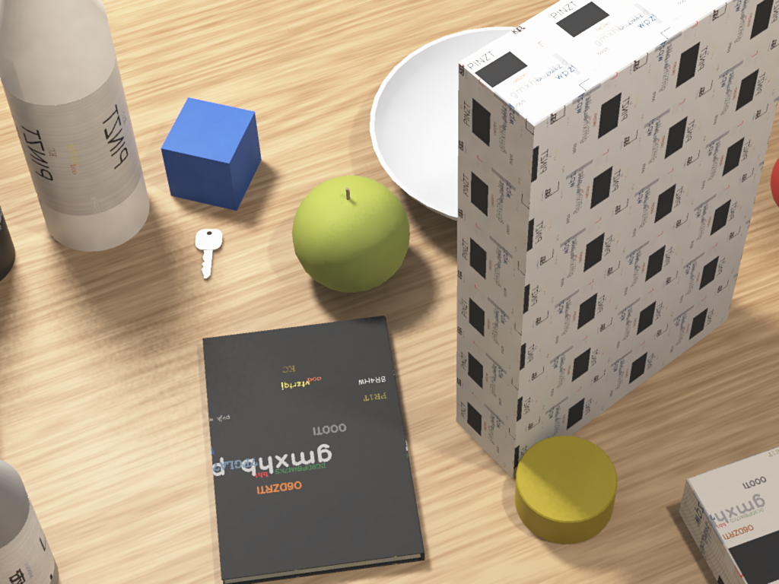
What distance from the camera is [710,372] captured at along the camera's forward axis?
1074mm

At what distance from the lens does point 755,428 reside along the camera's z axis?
1.047 meters

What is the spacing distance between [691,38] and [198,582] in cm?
44.5

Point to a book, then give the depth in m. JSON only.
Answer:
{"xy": [309, 452], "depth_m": 1.033}

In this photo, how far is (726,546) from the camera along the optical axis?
3.115 ft

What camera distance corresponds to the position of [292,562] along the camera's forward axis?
38.84 inches

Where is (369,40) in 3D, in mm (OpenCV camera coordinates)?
(-16, -198, 1273)

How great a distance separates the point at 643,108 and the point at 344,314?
13.58 inches

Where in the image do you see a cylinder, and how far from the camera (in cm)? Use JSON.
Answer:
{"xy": [565, 489], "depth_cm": 99.1}

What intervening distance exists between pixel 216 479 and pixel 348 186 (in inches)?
8.49

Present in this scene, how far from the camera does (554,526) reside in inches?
38.76

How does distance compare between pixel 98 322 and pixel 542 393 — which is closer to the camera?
pixel 542 393

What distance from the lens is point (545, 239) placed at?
849 millimetres

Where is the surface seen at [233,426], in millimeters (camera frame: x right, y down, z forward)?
(-101, 87, 1047)

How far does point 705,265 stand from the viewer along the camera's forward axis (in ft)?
3.321

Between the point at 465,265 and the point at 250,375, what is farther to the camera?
the point at 250,375

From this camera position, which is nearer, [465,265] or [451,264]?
[465,265]

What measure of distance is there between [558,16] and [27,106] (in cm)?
39.0

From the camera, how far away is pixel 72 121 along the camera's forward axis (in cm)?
104.7
